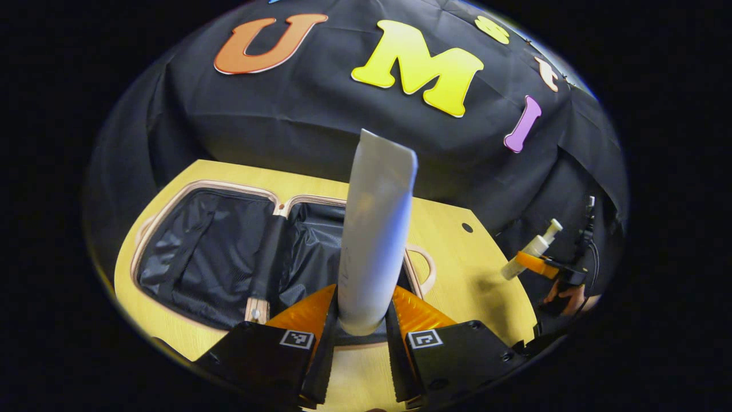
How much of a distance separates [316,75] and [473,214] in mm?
817

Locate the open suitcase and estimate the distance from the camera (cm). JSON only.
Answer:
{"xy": [223, 257], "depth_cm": 18.8}

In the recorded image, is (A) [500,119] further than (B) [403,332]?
Yes

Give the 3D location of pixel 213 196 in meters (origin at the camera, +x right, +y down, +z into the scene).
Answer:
(-0.295, -0.026, 0.260)

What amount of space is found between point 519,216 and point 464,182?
0.559m

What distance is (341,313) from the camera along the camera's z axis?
10.4 centimetres

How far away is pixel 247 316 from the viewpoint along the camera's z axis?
0.430 feet

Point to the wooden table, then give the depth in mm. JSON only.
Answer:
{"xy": [457, 257], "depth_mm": 433}

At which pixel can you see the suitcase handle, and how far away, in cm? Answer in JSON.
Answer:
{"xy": [422, 269], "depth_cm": 36.9}

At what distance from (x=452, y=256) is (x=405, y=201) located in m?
0.452

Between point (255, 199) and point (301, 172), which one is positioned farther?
point (301, 172)

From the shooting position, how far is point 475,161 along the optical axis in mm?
538

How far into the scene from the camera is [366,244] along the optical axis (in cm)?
7.6

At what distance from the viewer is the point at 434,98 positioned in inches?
14.88

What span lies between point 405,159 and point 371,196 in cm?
2.1

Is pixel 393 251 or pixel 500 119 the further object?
pixel 500 119

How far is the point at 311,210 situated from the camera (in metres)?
0.352

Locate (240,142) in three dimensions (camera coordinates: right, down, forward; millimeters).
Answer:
(-350, -209, 391)

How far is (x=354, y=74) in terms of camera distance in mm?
323

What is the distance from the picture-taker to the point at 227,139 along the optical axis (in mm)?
372

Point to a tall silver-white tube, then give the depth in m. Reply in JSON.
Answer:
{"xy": [374, 234], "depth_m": 0.073}
